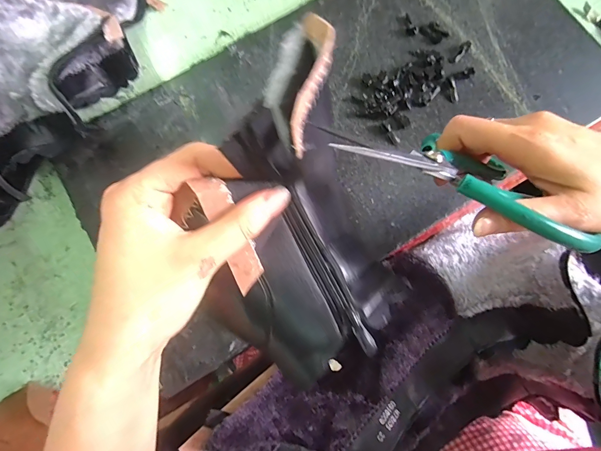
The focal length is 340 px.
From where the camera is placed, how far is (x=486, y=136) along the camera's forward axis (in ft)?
0.67

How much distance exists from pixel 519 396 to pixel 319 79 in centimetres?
37.0

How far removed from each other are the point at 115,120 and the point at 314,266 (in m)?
0.31

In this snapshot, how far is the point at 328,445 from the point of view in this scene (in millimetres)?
291

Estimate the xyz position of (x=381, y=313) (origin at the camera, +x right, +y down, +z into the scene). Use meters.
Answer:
(0.048, 0.051, 0.200)

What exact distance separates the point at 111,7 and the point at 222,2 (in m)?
0.13

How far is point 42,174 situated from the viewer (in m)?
0.40

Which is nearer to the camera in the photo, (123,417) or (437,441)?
(123,417)

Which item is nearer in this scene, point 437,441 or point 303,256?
point 303,256

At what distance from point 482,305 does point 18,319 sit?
477mm

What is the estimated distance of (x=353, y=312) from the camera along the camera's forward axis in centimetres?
19.5

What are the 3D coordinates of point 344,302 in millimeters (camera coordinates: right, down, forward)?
(25, 43, 195)

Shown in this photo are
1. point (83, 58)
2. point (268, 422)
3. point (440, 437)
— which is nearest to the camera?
point (268, 422)

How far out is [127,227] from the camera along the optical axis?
0.553 feet

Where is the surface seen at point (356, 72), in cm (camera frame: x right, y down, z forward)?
(6.4, -17.4, 37.7)

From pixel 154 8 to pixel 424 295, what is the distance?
0.47 m

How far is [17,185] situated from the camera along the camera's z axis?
39.3 centimetres

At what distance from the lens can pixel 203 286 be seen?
176mm

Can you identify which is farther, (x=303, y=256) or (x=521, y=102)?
(x=521, y=102)

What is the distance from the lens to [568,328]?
1.004 feet

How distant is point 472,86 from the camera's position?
1.203 ft

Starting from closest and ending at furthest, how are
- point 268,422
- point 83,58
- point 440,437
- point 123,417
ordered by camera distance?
point 123,417 → point 268,422 → point 440,437 → point 83,58

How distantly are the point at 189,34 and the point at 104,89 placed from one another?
122mm
